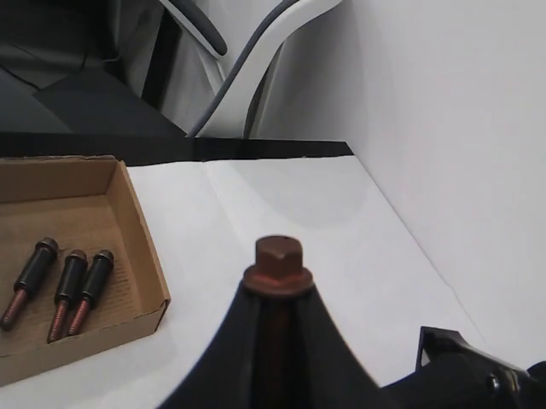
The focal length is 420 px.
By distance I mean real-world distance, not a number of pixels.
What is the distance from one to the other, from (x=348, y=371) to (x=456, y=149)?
516mm

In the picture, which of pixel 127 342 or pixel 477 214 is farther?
pixel 477 214

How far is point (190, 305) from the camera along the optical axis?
359mm

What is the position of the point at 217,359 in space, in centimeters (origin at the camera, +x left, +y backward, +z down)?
(1.0, -7.7, 3.2)

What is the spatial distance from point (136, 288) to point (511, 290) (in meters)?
0.417

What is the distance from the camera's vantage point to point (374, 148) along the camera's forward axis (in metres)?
0.628

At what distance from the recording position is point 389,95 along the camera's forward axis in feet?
1.971

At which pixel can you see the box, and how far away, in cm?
(141, 230), 35.3 cm

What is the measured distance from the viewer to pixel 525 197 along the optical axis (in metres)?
0.483

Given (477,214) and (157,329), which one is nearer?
(157,329)

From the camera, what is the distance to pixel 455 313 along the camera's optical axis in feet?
1.575

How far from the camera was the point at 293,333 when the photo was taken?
3.85 inches

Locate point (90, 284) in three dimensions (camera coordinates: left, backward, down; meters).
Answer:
(0.140, -0.326, 0.075)

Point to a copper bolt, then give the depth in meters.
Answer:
[277,262], 0.101 meters

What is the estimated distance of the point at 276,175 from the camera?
0.537 metres

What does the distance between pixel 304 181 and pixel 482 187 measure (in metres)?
0.217

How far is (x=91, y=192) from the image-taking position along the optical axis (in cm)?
39.7

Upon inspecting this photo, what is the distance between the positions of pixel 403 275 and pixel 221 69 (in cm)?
48.4
